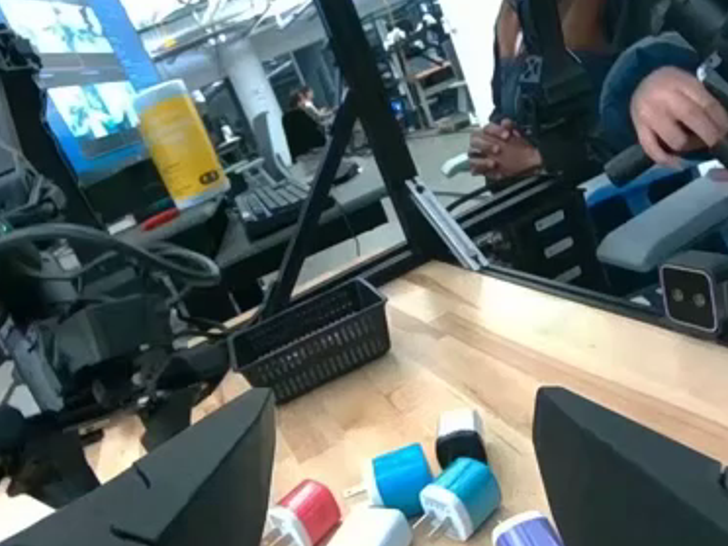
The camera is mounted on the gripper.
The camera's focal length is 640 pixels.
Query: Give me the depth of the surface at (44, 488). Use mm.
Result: I'd say 357 millimetres.
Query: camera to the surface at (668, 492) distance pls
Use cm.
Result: 6.9 centimetres.
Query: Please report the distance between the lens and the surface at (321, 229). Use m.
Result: Roughly 1.008 metres.
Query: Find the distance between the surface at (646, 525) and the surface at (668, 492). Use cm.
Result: Best guess: 0.6 centimetres.
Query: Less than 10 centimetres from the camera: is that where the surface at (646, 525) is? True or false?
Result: true
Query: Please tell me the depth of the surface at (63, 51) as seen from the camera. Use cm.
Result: About 113.7 centimetres.
